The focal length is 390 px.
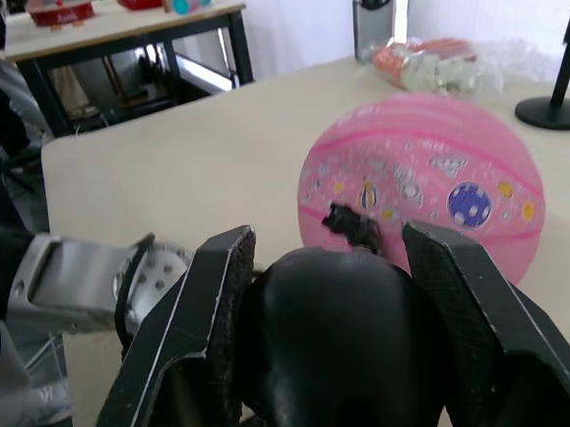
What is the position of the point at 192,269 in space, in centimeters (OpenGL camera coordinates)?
(-1.7, -1.0, -7.1)

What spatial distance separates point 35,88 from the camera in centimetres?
126.4

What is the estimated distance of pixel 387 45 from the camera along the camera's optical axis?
28.80 inches

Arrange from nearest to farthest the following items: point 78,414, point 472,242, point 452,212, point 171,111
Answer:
point 472,242 < point 452,212 < point 78,414 < point 171,111

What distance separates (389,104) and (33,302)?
26.5cm

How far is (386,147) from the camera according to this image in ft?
0.761

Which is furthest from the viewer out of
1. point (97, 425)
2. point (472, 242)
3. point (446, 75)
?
point (446, 75)

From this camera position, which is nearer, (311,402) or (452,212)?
(311,402)

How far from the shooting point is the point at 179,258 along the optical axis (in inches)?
10.74

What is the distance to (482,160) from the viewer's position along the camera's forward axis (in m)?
0.220

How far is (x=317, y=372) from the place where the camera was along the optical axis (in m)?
0.062

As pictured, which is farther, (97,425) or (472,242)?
(472,242)

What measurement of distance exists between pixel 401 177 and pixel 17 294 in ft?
0.813

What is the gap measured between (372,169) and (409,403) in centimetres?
18.4

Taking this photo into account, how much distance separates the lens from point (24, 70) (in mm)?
1226

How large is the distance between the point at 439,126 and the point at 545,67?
0.557 metres

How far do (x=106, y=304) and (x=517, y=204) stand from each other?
26.6 cm

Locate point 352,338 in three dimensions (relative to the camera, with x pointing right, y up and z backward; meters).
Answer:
(0.011, -0.021, -0.064)

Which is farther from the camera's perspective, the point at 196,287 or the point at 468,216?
the point at 468,216

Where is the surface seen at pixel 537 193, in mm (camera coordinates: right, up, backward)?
(159, 13, -236)

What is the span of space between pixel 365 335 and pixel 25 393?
1.299m

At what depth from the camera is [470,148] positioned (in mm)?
223

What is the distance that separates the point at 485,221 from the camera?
0.216m
